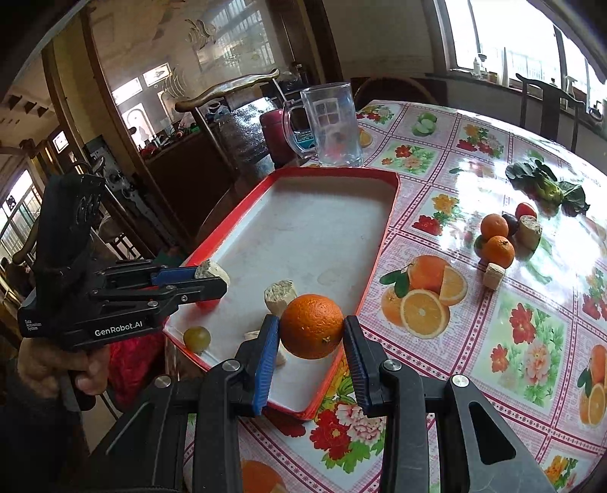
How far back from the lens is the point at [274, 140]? 495 mm
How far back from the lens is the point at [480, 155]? 304 mm
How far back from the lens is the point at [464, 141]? 329 mm
